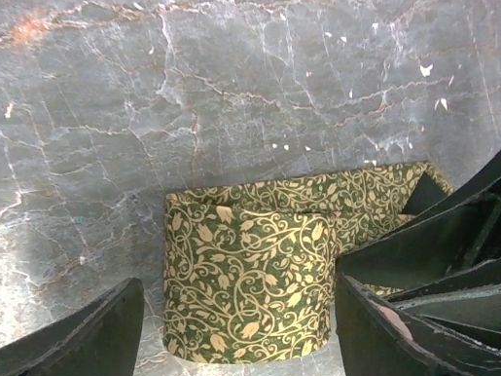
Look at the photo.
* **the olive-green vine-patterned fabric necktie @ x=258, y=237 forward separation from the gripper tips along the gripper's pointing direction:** 0.021 m
